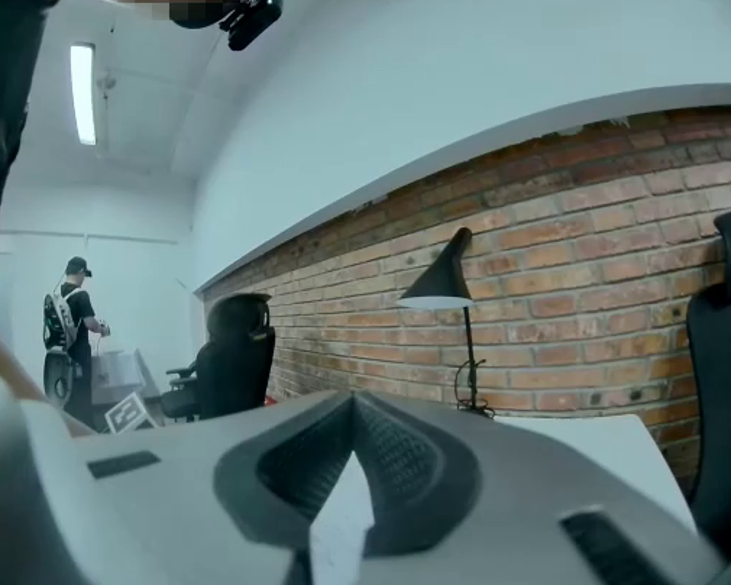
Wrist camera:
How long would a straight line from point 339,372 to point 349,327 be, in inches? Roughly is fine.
About 8 in
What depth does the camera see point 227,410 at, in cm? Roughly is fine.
About 64 cm
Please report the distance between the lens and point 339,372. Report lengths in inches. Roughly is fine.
About 35 in
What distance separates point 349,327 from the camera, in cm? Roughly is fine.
About 85 cm
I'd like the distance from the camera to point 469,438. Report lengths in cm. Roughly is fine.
About 7 cm
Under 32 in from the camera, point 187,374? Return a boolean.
False
